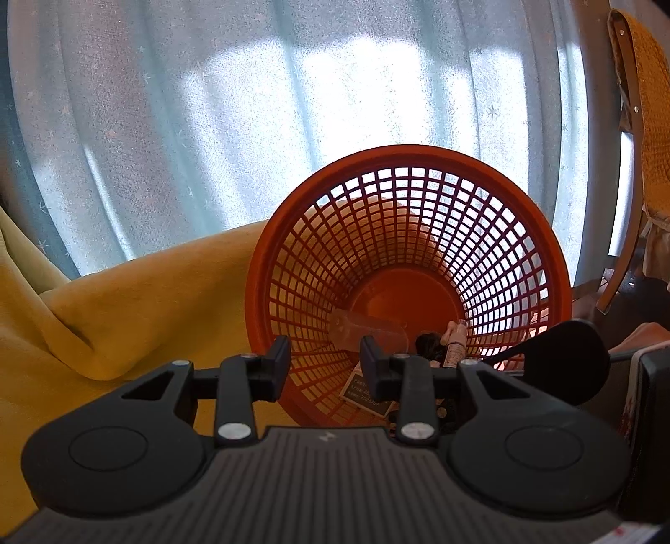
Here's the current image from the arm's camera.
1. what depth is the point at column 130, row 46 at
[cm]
The depth is 26.9 cm.
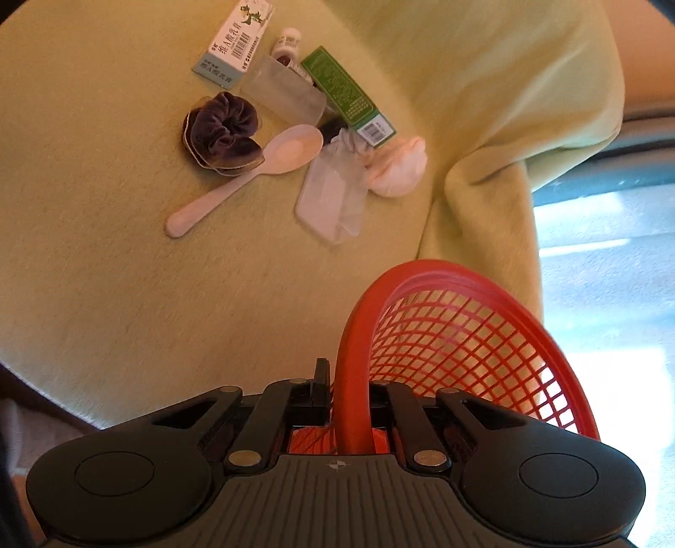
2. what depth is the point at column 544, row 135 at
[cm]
The depth is 38.4 cm.
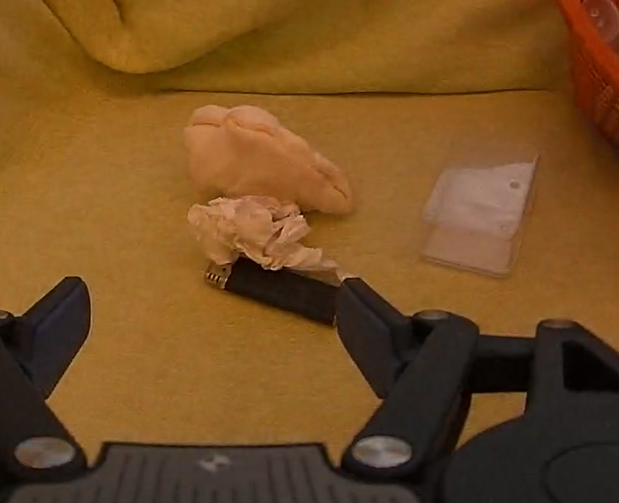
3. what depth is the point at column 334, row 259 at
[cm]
The depth is 32.2 cm.
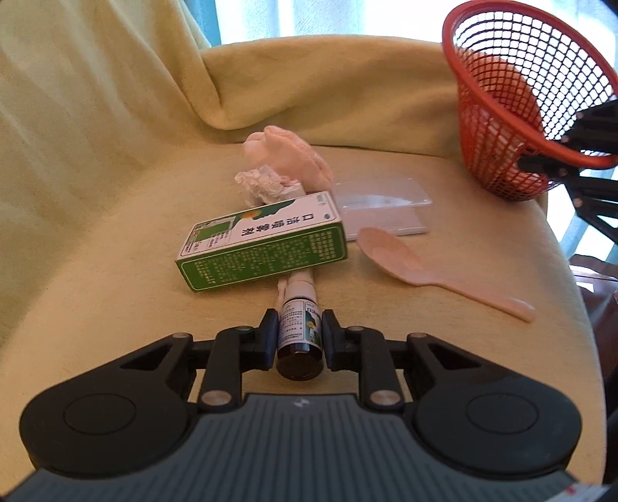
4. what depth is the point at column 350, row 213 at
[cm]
The depth is 25.7 cm.
